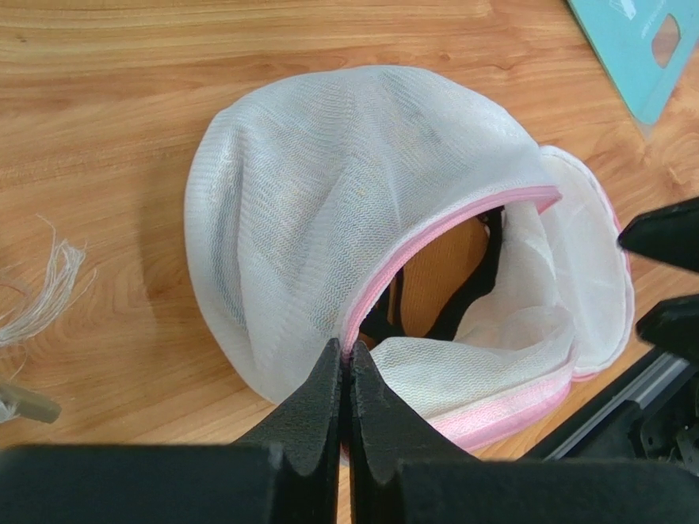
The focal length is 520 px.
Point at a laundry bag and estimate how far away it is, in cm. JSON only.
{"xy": [360, 157], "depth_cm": 18.6}
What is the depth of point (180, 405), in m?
0.222
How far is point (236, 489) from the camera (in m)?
0.032
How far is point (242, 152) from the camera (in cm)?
20.0
